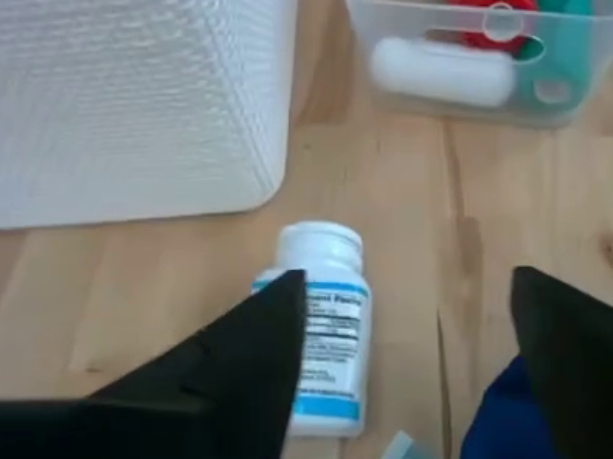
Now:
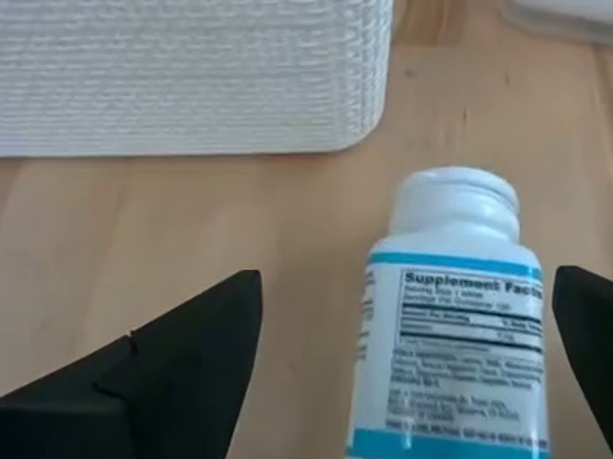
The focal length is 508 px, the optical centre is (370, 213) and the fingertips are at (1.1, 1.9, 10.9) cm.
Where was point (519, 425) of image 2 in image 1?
[335, 384]
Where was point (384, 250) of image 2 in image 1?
[261, 279]
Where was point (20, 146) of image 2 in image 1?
[24, 219]
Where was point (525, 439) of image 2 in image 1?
[338, 393]
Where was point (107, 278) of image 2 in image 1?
[89, 313]
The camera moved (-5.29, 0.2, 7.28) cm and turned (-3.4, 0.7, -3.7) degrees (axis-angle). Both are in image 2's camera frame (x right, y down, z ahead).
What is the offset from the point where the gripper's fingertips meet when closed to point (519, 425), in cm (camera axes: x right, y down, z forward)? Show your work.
Match in image 1: (335, 384)
Lens distortion: small
Without the rotation = (335, 384) rotated by (3.4, -0.7, 3.7) degrees = (320, 348)
Shift in x = 320 − 519 = -199 px
Pixels from centre = 320 − 370 = -50 px
Depth = (focal length × move right − pixels from centre × move ahead) / shift = (508 × (-5.29) − (-50) × 7.28) / (-199) = (-2687.32 − (-364)) / (-199) = -2323.32 / (-199) = 11.7 cm
Right of the camera = (x − centre x) × depth / focal length = (519 − 370) × 11.7 / 508 = 3.4 cm
Down from the camera = (y − centre y) × depth / focal length = (425 − 213) × 11.7 / 508 = 4.9 cm
From the fingertips = (right, down, depth) − fingertips = (3.4, 4.9, 11.7) − (1.1, 1.9, 10.9) = (2.3, 3.0, 0.8) cm
Between the fingers? no
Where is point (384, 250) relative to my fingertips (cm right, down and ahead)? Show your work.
Match in image 1: (261, 279)
Lens distortion: small
Without the rotation = (261, 279) rotated by (3.4, -0.7, 3.7) degrees = (252, 241)
Shift in x = 252 − 384 = -132 px
Pixels from centre = 252 − 370 = -118 px
Depth = (focal length × move right − pixels from centre × move ahead) / shift = (508 × (-5.29) − (-118) × 7.28) / (-132) = (-2687.32 − (-859.04)) / (-132) = -1828.28 / (-132) = 13.9 cm
Right of the camera = (x − centre x) × depth / focal length = (384 − 370) × 13.9 / 508 = 0.4 cm
Down from the camera = (y − centre y) × depth / focal length = (250 − 213) × 13.9 / 508 = 1.0 cm
From the fingertips = (right, down, depth) − fingertips = (0.4, 1.0, 13.9) − (1.1, 1.9, 10.9) = (-0.7, -0.9, 3.0) cm
Between the fingers? no
